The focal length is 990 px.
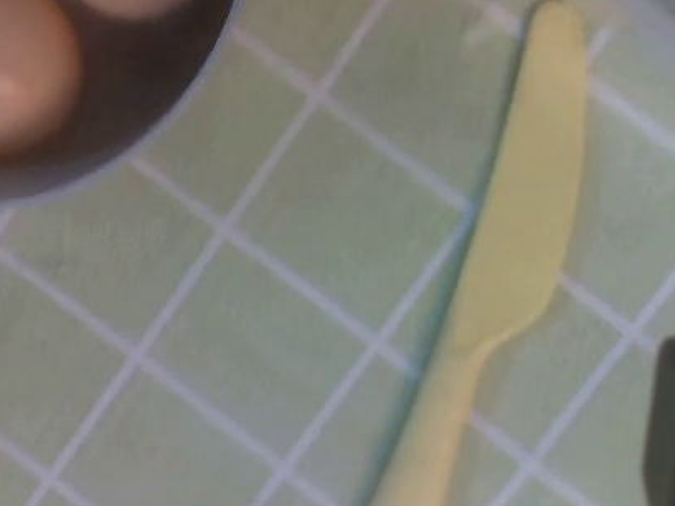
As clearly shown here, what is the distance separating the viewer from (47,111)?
0.222 meters

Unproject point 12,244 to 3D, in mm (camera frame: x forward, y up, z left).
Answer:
(262, 2, 85)

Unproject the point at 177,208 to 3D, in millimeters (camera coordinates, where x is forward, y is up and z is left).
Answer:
(255, 11, 41)

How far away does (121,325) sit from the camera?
0.261 m

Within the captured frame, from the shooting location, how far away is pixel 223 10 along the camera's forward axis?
22.4 cm

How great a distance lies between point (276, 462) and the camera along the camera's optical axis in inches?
10.22

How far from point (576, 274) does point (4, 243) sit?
147mm

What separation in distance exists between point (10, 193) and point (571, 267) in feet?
0.432

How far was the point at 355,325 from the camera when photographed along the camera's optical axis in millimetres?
253

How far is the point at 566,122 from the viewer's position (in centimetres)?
23.9

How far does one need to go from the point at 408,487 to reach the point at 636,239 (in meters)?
0.083

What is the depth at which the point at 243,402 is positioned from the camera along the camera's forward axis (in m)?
0.259

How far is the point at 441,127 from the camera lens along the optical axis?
0.244m

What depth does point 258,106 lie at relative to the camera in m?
0.249

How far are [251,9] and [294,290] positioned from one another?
0.236ft

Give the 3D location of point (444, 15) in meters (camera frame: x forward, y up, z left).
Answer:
(0.241, 0.058, -0.026)

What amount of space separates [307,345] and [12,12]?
0.348 ft

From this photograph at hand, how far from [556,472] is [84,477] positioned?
122 millimetres
